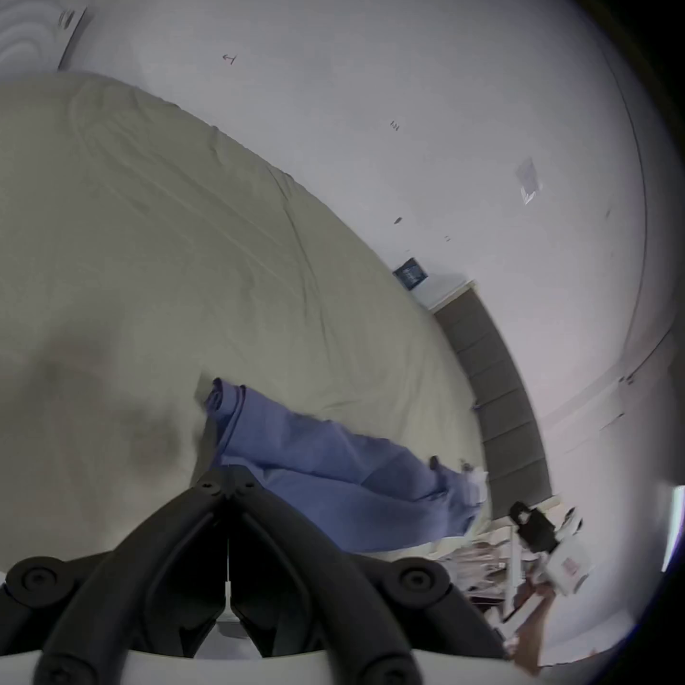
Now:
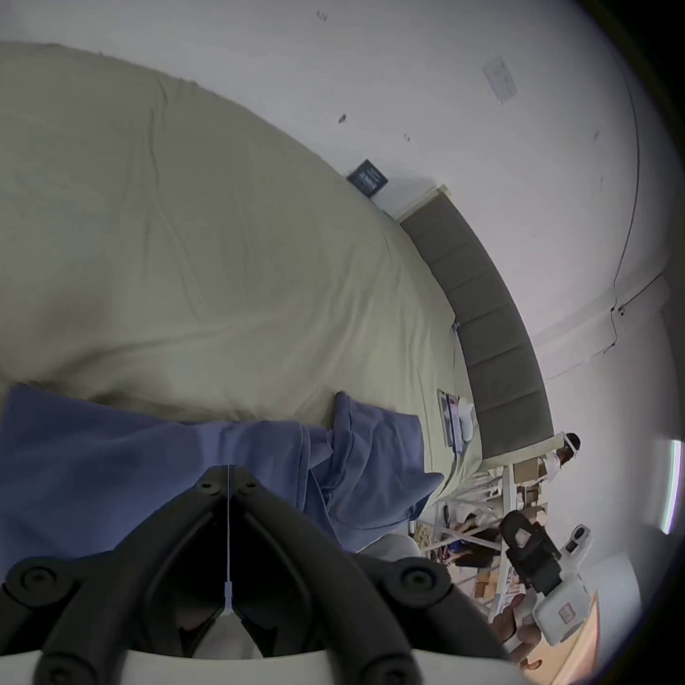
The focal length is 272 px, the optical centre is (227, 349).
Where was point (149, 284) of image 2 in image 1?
[335, 367]
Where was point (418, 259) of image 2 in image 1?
[447, 348]
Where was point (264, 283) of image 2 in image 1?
[376, 372]
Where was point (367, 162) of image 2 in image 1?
[412, 260]
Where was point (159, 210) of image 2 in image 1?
[325, 312]
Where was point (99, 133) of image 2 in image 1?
[271, 230]
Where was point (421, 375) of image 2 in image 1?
[449, 444]
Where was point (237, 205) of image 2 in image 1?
[355, 310]
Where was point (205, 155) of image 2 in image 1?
[329, 263]
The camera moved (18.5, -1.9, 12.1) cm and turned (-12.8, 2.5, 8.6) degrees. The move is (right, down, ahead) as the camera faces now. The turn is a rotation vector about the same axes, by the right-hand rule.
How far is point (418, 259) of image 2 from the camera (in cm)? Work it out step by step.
Same point in image 1: (447, 348)
Lens distortion: too large to triangulate
Depth ≈ 88.1 cm
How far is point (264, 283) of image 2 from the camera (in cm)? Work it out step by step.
Same point in image 1: (376, 372)
Lens distortion: too large to triangulate
Depth ≈ 29.2 cm
